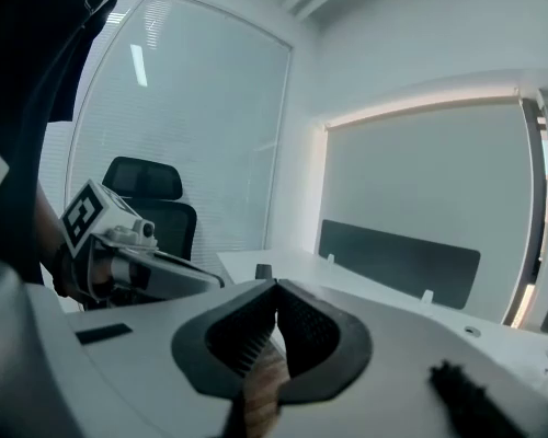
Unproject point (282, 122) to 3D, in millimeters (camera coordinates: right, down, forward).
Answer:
(56, -678, 1034)

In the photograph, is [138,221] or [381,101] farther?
[381,101]

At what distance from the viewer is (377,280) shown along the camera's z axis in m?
0.71

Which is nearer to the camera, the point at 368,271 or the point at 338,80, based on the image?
the point at 368,271

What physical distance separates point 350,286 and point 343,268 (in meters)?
0.19

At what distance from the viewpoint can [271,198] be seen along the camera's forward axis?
110.6cm

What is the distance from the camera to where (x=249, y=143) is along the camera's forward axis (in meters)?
0.96

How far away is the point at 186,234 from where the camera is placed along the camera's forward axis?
80.5 cm

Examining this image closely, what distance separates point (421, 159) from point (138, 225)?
1105 mm

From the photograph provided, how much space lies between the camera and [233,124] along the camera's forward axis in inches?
34.73

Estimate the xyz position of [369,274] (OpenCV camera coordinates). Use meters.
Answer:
(0.470, 0.285, 0.743)

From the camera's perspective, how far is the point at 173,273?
0.440ft

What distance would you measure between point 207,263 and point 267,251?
38.2 cm

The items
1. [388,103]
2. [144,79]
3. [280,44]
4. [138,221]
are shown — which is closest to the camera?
[138,221]

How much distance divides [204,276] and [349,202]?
1076 millimetres

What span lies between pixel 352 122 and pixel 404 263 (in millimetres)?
980

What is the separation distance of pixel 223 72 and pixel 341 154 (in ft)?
3.23

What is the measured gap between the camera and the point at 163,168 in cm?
67.4

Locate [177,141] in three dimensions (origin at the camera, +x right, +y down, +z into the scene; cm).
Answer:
(-51.8, -39.4, 74.2)

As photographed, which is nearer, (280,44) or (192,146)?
(192,146)

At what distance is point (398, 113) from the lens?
28.25 inches

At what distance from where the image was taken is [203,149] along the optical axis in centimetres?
82.4

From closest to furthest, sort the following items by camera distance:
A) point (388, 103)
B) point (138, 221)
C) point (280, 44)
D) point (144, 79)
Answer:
1. point (138, 221)
2. point (144, 79)
3. point (388, 103)
4. point (280, 44)
